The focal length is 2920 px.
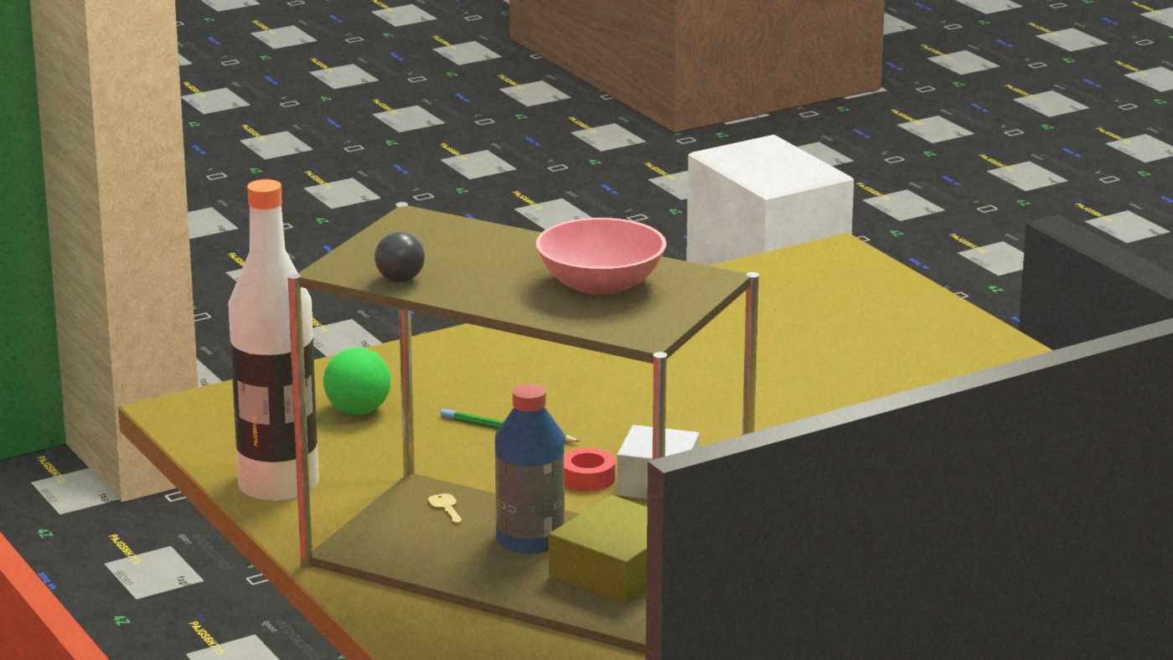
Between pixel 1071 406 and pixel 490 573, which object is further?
pixel 490 573

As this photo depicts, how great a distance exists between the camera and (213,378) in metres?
4.760

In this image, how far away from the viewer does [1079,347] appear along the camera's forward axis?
6.941ft

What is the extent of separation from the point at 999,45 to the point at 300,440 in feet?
12.956

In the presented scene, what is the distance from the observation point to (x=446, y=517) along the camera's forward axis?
2.678m

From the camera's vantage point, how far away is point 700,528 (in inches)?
77.54

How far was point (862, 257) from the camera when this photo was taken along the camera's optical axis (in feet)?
10.673

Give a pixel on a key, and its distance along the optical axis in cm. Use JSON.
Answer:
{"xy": [446, 505], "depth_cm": 269.2}

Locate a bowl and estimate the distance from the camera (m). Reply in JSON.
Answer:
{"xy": [601, 254], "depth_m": 2.514}

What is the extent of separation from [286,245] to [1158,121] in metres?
1.805

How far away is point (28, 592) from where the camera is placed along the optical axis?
6.877 ft

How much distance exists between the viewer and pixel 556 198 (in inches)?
215.45

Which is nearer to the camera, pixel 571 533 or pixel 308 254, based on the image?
pixel 571 533

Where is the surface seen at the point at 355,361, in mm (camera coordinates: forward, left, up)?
(2858, 226, -31)

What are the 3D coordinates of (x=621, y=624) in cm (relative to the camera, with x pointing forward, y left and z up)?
(250.3, -3.0, -25.2)

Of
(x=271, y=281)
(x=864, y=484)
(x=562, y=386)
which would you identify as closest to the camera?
(x=864, y=484)

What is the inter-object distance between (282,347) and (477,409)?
29.8 centimetres

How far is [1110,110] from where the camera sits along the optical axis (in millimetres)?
5911

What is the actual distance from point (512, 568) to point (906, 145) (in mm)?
3264
